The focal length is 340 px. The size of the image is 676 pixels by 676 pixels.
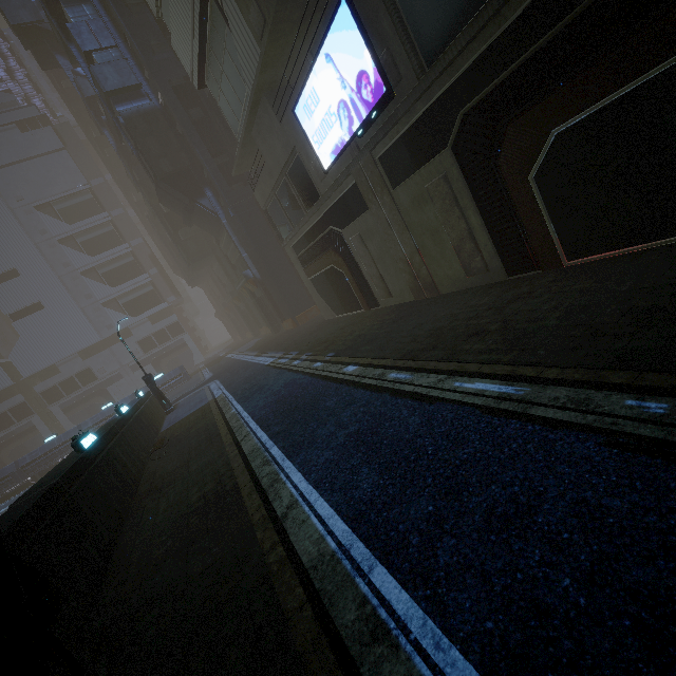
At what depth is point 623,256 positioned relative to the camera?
25.4 ft

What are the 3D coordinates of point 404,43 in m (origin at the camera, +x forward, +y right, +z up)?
(9.40, 1.84, 8.18)

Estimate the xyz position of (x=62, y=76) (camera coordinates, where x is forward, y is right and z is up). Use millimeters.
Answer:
(57062, -46452, 44134)

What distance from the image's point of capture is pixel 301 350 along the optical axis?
1861cm

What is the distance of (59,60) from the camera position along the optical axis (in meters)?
38.5

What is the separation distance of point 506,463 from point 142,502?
986cm

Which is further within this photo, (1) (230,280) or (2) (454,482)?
(1) (230,280)

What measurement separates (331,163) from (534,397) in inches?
511

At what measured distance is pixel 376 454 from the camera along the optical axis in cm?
568

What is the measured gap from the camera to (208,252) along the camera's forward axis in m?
42.7

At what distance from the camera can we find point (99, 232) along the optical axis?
194 ft

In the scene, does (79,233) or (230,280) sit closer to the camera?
(230,280)

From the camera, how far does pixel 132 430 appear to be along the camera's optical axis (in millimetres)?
14055

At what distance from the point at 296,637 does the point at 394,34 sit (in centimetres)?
1318

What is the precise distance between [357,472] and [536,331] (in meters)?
4.41

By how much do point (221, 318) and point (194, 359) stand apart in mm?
9576

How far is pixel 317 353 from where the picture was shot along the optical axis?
1561 cm

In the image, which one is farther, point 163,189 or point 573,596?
point 163,189

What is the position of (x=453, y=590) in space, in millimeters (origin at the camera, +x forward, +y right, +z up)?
(3061, 1047, -2291)

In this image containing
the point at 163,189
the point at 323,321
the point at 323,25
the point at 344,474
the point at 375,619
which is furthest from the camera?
the point at 163,189

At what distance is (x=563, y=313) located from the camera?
22.1ft

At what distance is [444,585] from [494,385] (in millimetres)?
3469

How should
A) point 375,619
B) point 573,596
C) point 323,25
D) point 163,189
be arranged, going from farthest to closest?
point 163,189 > point 323,25 > point 375,619 > point 573,596
